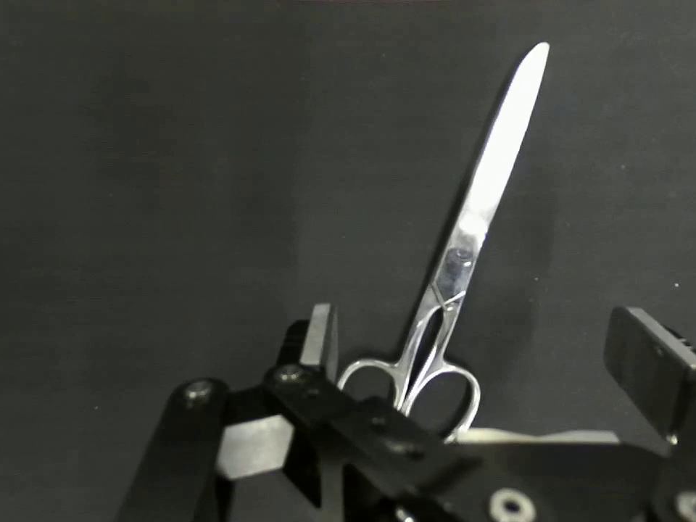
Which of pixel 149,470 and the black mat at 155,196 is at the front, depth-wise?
pixel 149,470
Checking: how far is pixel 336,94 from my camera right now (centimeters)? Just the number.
17.0
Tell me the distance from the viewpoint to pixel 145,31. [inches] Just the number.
6.6
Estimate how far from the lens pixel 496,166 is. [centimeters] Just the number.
17.2
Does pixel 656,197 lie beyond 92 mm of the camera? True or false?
true
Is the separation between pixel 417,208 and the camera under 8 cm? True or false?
false
